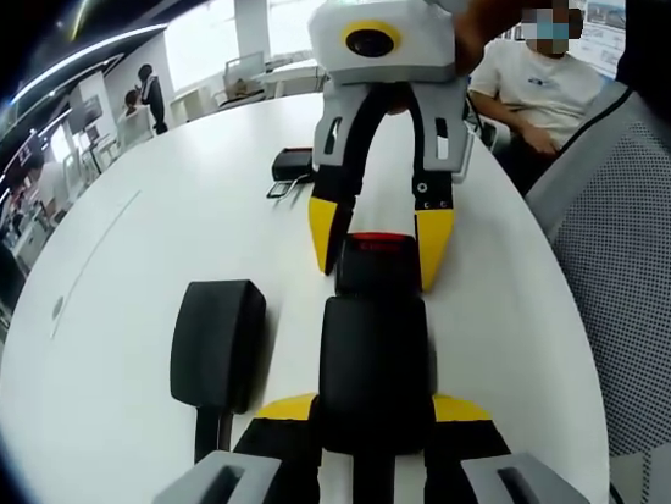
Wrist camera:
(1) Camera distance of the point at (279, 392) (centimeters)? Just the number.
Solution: 12.3
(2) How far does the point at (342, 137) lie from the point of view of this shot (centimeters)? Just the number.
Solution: 15.8
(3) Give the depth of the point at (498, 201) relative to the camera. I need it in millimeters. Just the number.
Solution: 215
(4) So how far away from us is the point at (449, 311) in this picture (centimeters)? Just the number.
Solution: 14.4
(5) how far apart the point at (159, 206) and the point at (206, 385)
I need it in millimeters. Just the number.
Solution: 285
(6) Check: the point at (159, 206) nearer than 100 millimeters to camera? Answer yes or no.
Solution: No.
